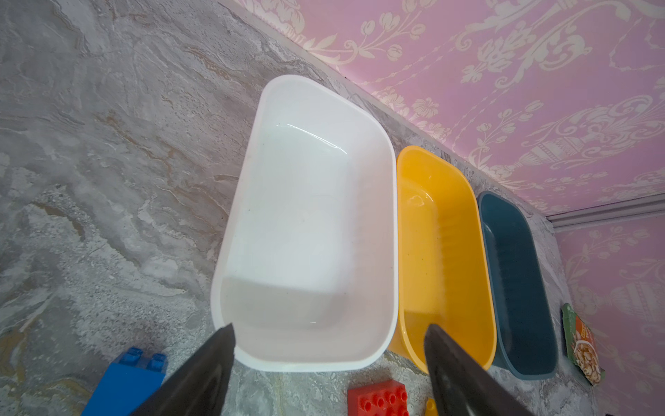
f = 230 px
If the yellow tub @ (444, 279) were picked up and set down at the glossy white plastic tub @ (303, 289), it would have traveled across the image to the left.
If the robot picked up the blue lego @ (132, 379), it would carry it to the yellow tub @ (444, 279) by moving it to the right in the frame.
Pushing the blue lego @ (132, 379) to the yellow tub @ (444, 279) moves it, in depth from the camera, farther
In terms of distance from the viewer, the glossy white plastic tub @ (303, 289) is, compared with the blue lego @ (132, 379), farther.
The vertical direction in the picture that takes the blue lego @ (132, 379) to the glossy white plastic tub @ (303, 289) is up.
